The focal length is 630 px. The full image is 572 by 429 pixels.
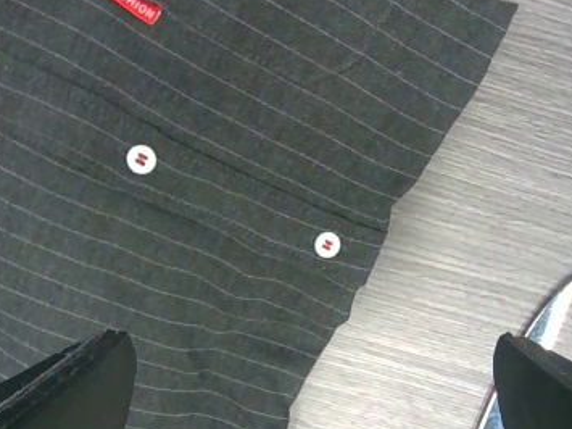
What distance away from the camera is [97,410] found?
127 mm

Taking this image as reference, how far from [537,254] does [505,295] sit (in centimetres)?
2.6

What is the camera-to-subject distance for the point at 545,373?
11.4cm

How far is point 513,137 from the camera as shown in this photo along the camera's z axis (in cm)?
30.0

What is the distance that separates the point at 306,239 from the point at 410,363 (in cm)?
9.1

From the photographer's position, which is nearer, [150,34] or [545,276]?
[150,34]

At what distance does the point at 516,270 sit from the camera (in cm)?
30.3

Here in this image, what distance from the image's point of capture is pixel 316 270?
0.28m

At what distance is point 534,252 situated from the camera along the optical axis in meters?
0.30

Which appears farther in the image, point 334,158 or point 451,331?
point 451,331

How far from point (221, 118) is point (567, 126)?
0.17m

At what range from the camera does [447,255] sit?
0.31 meters

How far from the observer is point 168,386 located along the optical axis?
291 mm

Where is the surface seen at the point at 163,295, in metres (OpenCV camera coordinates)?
(-0.053, 0.036, 0.277)

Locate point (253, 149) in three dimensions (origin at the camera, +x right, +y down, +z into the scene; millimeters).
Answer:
(-13, -26, 261)

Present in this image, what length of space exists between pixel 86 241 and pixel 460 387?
191 millimetres

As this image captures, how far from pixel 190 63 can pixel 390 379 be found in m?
0.18

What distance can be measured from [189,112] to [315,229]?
0.232ft

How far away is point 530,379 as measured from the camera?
0.398 ft

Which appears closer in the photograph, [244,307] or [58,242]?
[58,242]

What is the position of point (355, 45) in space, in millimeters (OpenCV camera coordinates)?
(28, -66, 254)
